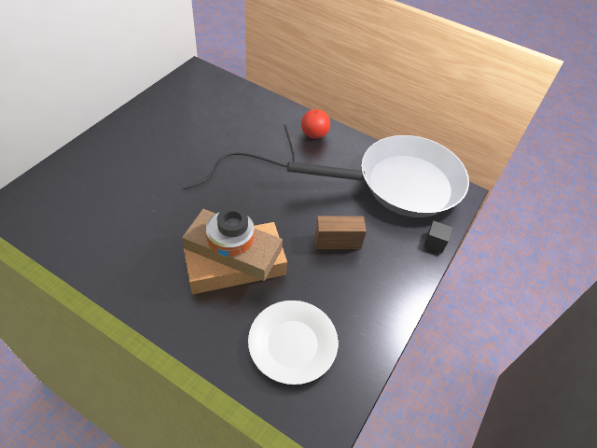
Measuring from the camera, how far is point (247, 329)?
0.873 m

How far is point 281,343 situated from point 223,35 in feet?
7.602

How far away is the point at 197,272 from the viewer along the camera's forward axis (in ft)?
2.909

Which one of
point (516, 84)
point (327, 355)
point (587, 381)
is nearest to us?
point (327, 355)

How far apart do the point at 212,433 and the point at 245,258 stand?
378 mm

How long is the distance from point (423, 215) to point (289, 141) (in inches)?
14.46

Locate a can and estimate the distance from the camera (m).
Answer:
(226, 242), 0.845 m

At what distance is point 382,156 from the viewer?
116.0 centimetres

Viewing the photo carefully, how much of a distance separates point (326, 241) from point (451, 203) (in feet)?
1.007

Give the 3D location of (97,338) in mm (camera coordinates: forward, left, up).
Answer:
(534, 220, -125)

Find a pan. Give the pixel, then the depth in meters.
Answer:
(405, 175), 1.137 meters

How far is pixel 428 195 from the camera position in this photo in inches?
43.36

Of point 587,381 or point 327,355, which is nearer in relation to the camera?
point 327,355

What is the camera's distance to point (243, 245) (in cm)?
85.6

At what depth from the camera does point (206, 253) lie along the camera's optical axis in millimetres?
894

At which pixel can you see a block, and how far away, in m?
(340, 232), 0.951 m

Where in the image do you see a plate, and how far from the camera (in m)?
(293, 342), 0.859 m

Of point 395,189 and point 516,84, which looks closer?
point 395,189

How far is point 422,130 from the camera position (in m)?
1.453

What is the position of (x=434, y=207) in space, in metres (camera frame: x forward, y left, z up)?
(1.080, -0.300, 0.036)

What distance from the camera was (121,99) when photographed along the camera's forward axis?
47.90 inches
